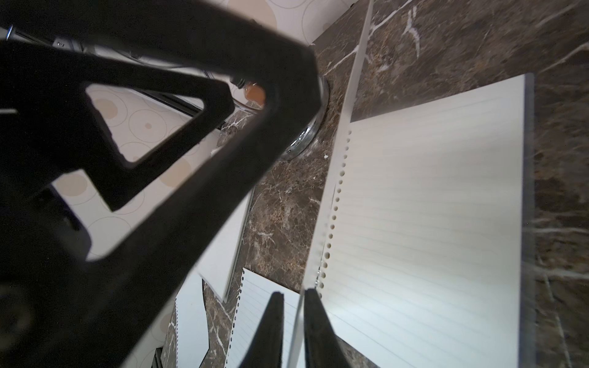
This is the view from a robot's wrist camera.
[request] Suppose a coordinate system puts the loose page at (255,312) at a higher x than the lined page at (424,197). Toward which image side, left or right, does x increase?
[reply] Left.
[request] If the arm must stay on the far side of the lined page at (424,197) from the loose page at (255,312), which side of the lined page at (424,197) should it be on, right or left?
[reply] Right.
